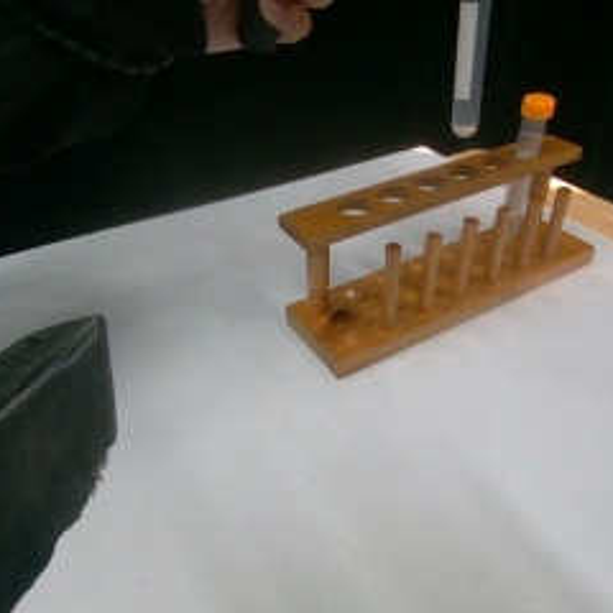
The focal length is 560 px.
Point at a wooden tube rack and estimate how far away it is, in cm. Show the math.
Pixel: (358, 320)
Edges: (415, 174), (461, 320)
Size in the image = √((461 - 415)² + (320 - 174)²) = 153 px
Actual size ≈ 10.2 cm
Depth = focal length · actual size / size in the image = 560 · 10.2 / 153 = 37.3 cm
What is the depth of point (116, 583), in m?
0.244
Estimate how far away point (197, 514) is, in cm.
27.0
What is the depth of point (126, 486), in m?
0.283
